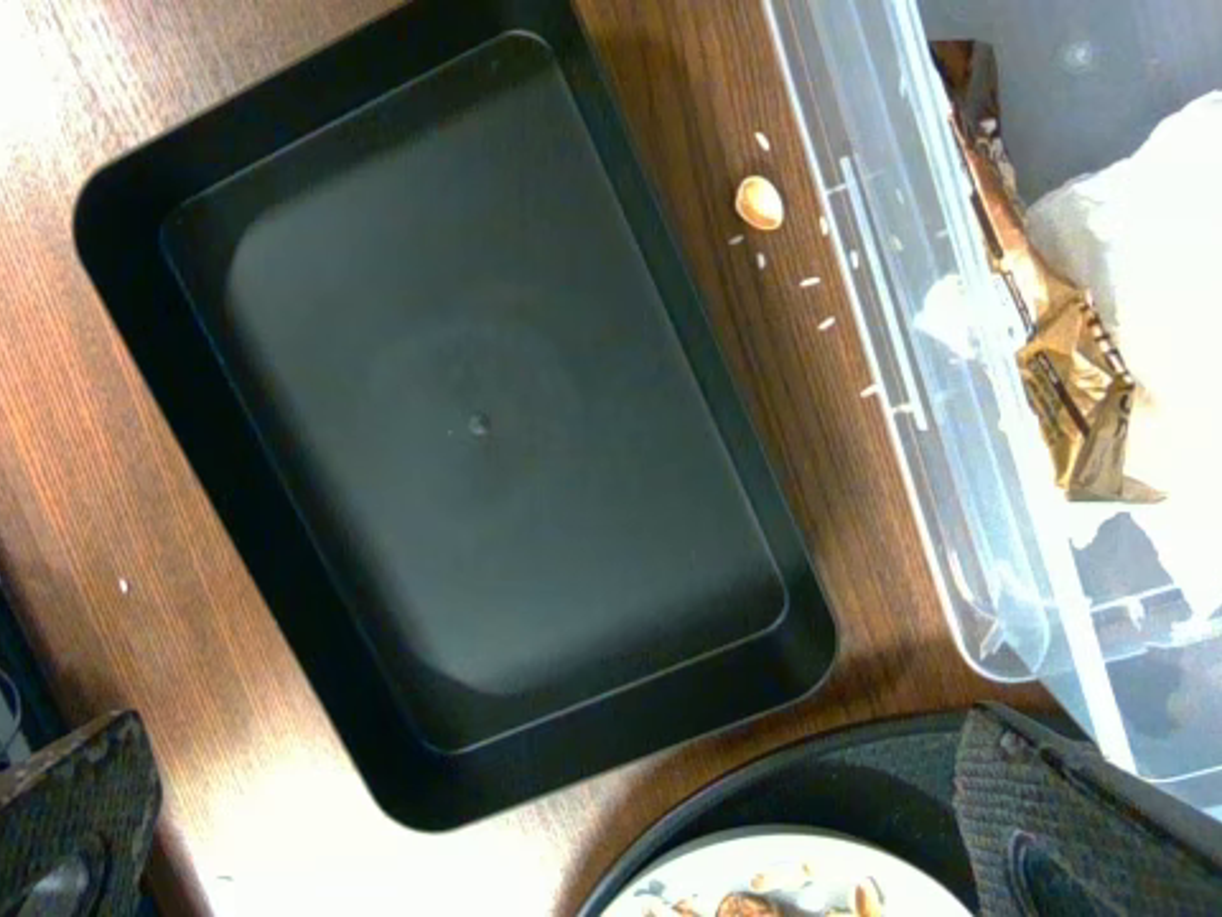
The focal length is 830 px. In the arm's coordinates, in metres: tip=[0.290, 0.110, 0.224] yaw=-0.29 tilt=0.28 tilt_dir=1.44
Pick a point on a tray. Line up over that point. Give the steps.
Tray: at (383, 255)
Spot straight below the gripper: (586, 441)
Offset right in the image ≈ -0.078 m
Offset up in the image ≈ 0.070 m
Image right, in the arm's axes = (cos(yaw), sin(yaw)) = (cos(-0.29), sin(-0.29)) = (0.958, -0.286)
Image up, in the arm's axes = (-sin(yaw), cos(yaw)) = (0.286, 0.958)
Move = offset right × image right + offset up × image up = -0.078 × (0.958, -0.286) + 0.070 × (0.286, 0.958) = (-0.055, 0.089) m
Target = tip + move = (0.290, 0.110) + (-0.055, 0.089) = (0.235, 0.199) m
Length of the move = √((-0.055)² + 0.089²) = 0.105 m
Lined up already (within 0.02 m)? 0.105 ≥ 0.02, so no
